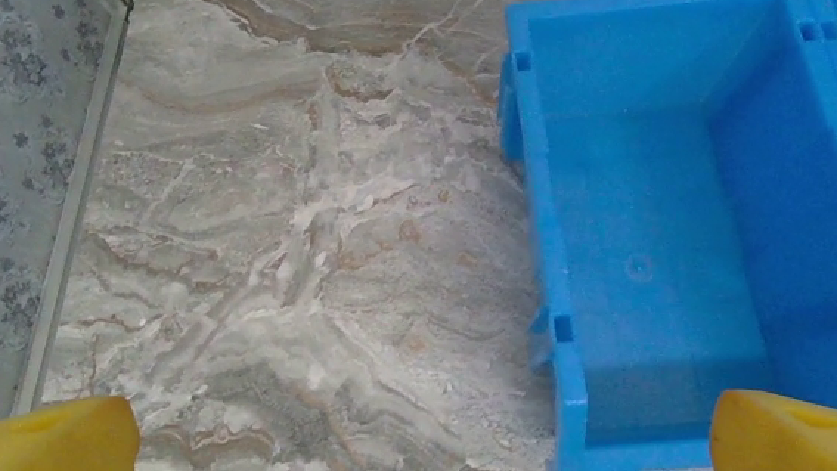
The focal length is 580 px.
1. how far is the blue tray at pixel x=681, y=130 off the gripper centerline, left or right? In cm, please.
17.7 right
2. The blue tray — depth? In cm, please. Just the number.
38.9
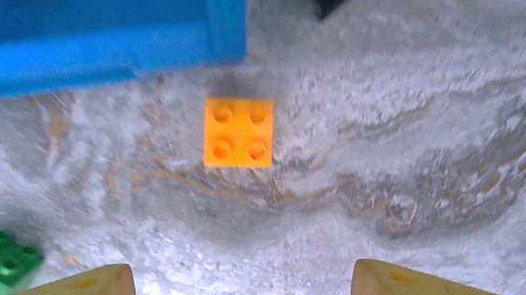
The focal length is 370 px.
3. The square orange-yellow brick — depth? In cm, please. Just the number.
17.1
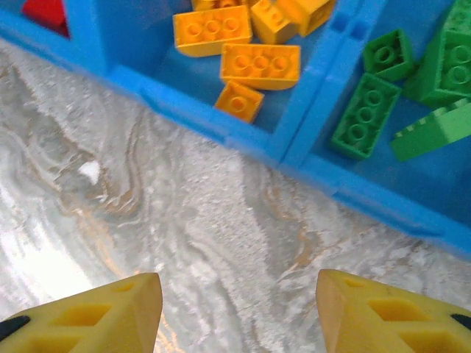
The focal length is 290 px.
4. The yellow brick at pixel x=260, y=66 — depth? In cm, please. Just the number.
24.4
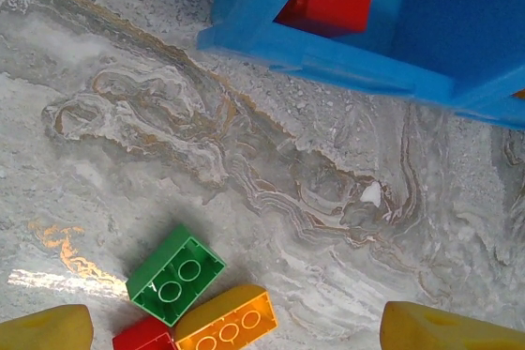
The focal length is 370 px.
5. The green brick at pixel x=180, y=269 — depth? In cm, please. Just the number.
21.2
